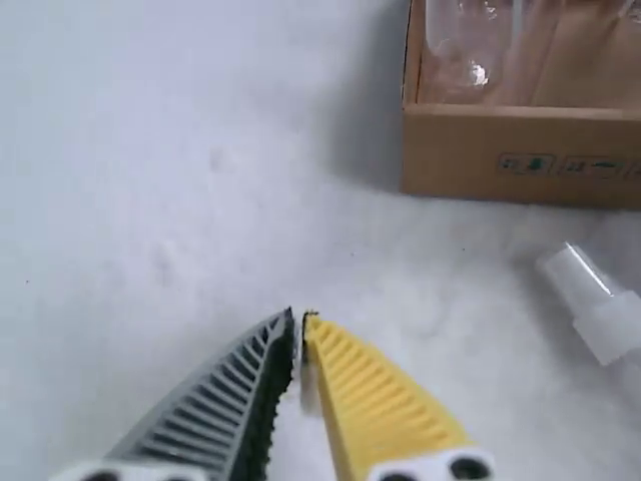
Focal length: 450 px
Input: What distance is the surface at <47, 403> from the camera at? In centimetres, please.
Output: 18.0 cm
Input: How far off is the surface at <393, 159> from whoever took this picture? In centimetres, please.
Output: 19.9 cm
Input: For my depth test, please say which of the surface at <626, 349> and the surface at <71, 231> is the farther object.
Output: the surface at <71, 231>
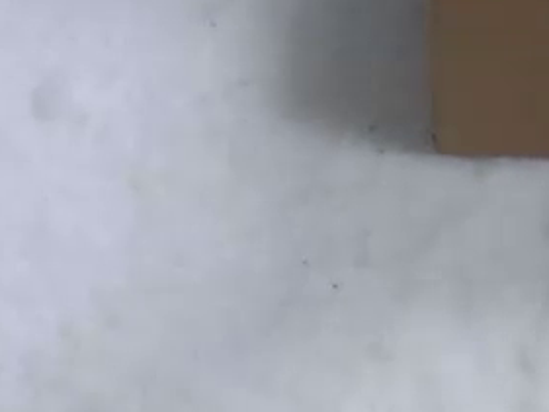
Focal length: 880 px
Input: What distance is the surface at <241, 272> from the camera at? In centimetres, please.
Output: 18.1 cm
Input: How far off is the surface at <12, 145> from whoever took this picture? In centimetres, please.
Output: 21.0 cm
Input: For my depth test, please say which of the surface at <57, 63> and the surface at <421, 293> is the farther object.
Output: the surface at <57, 63>
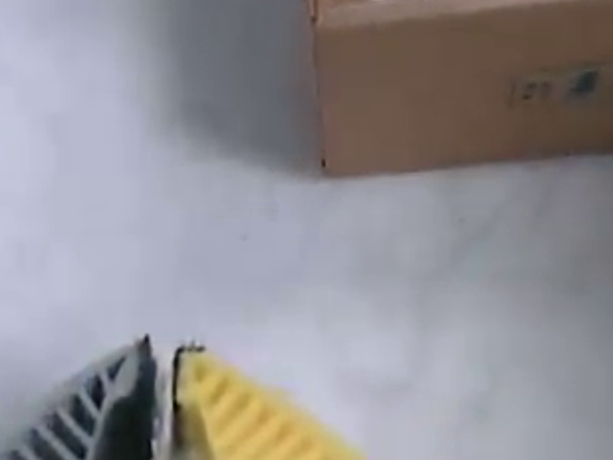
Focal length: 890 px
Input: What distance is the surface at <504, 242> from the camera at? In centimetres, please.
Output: 17.9 cm
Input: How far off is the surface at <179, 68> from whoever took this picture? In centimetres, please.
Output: 20.3 cm
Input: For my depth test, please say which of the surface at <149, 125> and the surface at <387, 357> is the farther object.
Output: the surface at <149, 125>
